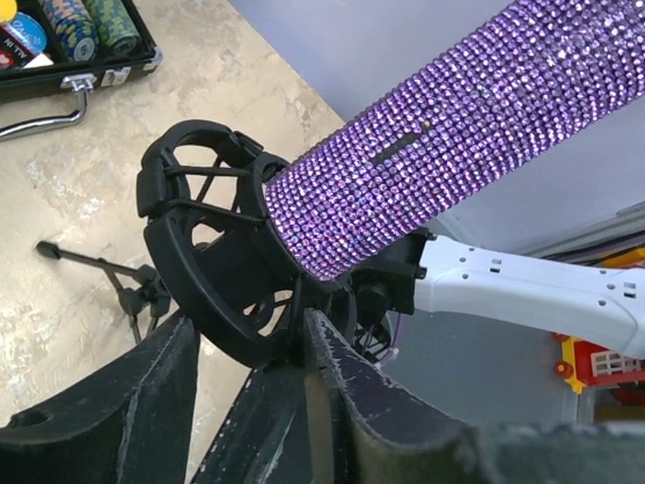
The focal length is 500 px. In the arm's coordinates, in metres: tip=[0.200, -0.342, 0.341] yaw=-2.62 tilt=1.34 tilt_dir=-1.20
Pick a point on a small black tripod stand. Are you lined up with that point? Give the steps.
Small black tripod stand: at (152, 294)
Spot straight below the gripper: (43, 413)
Error right in the picture: about 0.068 m
Error up in the picture: about 0.104 m
Picture right, in the arm's axes = (cos(yaw), sin(yaw)) = (cos(-2.62), sin(-2.62)) = (-0.867, -0.498)
Picture up, in the arm's axes = (-sin(yaw), cos(yaw)) = (0.498, -0.867)
Move = error right * picture right + error up * picture up = 0.068 * (-0.867, -0.498) + 0.104 * (0.498, -0.867) = (-0.007, -0.124) m
New position = tip + move = (0.200, -0.342) + (-0.007, -0.124) = (0.193, -0.466) m
Length of the move = sqrt((-0.007)^2 + (-0.124)^2) = 0.124 m
Lined up (within 0.02 m)? 0.124 >= 0.02, so no
